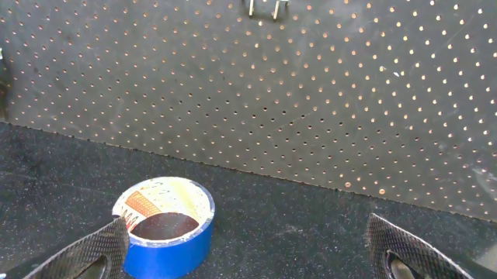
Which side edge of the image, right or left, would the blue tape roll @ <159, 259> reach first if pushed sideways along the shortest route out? left
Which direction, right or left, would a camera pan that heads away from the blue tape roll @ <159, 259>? right
